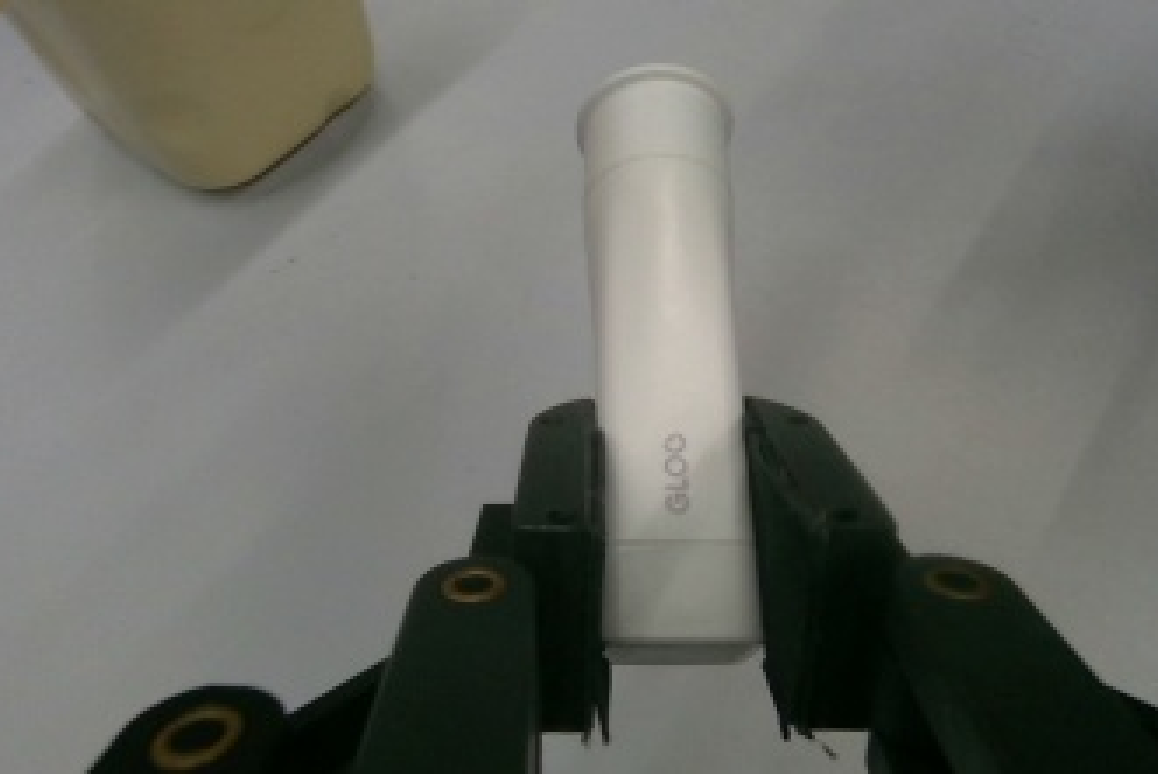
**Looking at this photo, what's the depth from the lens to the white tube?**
~10 centimetres.

